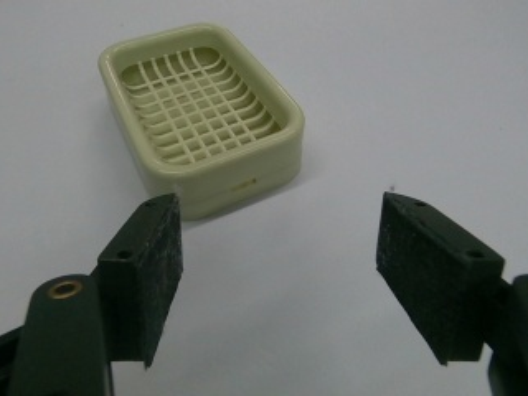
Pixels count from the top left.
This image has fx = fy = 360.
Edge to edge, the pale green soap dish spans 8.6 centimetres.
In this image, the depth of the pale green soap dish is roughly 21.1 centimetres.
